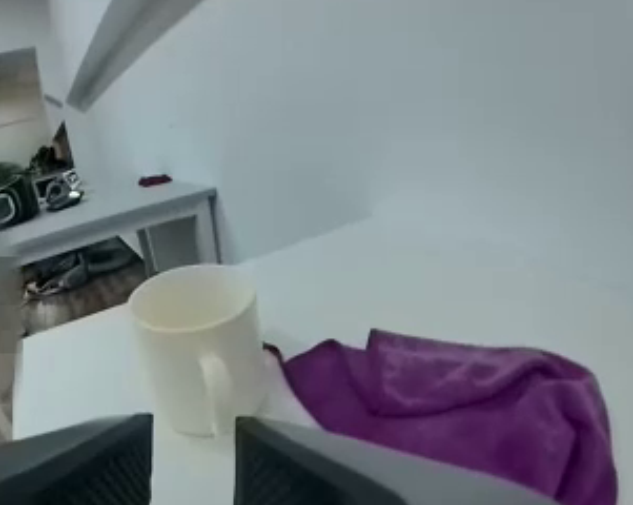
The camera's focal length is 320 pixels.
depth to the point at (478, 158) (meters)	0.438
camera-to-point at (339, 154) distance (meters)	0.602
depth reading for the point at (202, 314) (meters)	0.205
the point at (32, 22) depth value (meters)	1.709
